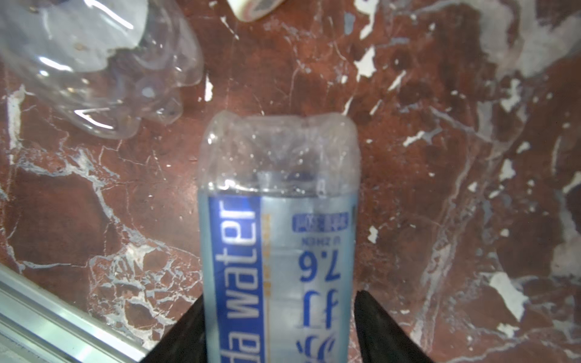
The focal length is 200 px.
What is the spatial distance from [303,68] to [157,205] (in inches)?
4.57

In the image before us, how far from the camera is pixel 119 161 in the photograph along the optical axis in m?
0.13

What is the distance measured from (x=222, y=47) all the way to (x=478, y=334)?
0.20 m

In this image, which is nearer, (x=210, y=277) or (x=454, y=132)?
(x=210, y=277)

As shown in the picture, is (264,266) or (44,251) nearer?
(264,266)

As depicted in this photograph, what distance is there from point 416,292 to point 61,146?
0.772 feet

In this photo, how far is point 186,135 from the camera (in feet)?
0.39

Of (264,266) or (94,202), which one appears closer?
(264,266)

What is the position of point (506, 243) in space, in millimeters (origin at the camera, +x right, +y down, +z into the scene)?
(112, 29, 103)

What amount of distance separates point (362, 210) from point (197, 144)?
3.93 inches

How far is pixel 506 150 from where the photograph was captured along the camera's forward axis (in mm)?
96

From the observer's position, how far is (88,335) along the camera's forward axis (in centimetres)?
15.9

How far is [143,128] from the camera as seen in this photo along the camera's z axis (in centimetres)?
12.3

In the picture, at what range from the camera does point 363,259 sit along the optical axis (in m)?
0.12

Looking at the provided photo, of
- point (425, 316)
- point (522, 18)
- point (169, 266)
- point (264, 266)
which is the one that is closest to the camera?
point (264, 266)

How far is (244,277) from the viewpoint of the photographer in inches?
2.54

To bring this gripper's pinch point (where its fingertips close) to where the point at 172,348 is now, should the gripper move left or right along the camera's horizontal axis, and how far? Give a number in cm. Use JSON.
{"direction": "left", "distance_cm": 3.2}

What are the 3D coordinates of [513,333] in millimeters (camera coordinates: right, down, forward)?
(123, 75, 109)

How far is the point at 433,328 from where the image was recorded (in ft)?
0.38

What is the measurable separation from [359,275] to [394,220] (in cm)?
3.5

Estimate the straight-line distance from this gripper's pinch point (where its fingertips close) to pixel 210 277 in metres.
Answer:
0.04

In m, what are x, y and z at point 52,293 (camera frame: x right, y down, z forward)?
(-0.179, 0.080, 0.158)

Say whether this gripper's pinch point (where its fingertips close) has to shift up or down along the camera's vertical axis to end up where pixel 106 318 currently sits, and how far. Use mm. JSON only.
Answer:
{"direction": "down", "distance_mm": 45}

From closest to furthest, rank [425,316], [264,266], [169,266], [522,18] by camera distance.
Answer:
[264,266], [522,18], [425,316], [169,266]

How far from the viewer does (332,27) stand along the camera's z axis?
0.10 meters

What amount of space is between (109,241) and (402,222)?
18.7 centimetres

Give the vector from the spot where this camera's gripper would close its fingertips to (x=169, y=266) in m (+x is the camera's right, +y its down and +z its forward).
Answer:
(-0.075, 0.002, 0.042)
